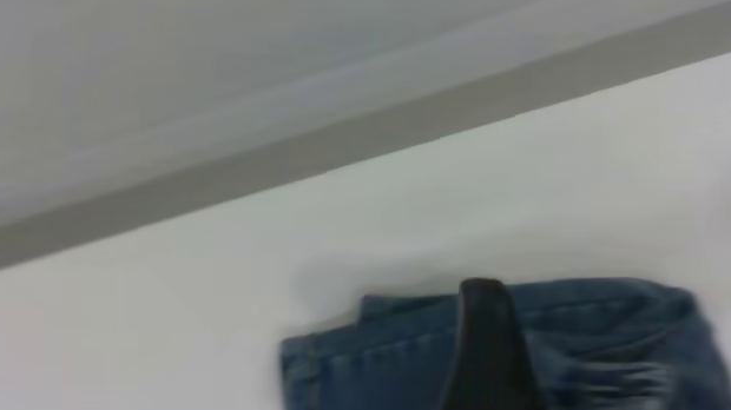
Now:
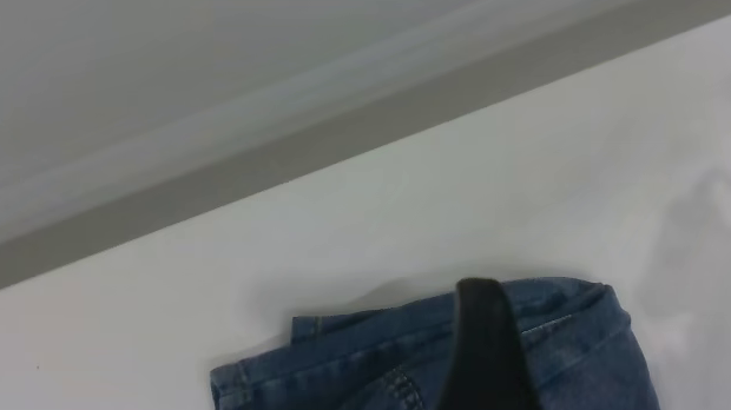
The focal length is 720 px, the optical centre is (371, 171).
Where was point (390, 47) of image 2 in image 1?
[476, 33]
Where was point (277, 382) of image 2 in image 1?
[345, 358]
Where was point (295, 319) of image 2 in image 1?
[366, 297]
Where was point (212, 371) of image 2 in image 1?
[283, 342]
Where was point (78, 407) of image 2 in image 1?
[152, 366]
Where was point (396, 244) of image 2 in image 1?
[469, 231]
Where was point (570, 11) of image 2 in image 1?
[663, 4]
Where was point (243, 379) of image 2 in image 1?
[311, 353]
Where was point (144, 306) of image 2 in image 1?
[220, 274]
